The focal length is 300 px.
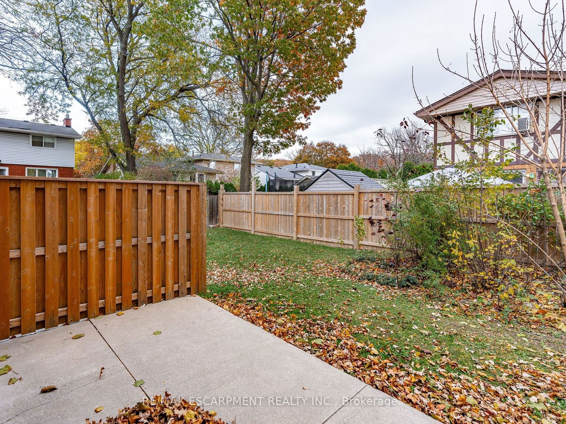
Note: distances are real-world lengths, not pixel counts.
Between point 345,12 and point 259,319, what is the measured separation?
12.2 meters

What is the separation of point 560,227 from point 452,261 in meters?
1.57

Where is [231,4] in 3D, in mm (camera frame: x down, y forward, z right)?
(-7304, 10397, -1836)

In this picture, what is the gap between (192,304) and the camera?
3.46 m

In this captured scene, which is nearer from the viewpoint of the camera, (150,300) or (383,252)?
(150,300)

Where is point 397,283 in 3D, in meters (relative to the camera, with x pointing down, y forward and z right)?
(1.09, 4.61, 1.74)

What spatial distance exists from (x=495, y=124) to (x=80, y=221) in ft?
16.6

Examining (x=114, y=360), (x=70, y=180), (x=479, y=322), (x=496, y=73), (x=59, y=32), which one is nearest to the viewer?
(x=114, y=360)

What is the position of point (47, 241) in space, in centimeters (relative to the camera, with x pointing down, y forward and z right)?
(27, 263, -216)

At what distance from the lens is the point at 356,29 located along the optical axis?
1248 cm

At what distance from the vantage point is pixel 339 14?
11183 millimetres

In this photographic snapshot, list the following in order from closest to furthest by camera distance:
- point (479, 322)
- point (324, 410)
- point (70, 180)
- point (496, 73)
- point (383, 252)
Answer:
point (324, 410) → point (70, 180) → point (479, 322) → point (496, 73) → point (383, 252)

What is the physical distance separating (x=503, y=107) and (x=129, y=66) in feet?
51.3

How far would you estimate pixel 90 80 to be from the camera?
43.0 feet

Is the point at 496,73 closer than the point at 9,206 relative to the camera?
No

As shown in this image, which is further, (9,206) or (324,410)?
(9,206)

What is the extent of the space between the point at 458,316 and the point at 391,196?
3.36 metres

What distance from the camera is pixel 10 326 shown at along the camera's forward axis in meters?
2.48

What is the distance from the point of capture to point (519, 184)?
488cm

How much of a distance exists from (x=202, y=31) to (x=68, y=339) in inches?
559

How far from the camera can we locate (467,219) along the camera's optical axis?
4581 mm

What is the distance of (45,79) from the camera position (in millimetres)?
12508

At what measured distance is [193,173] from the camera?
78.8 feet
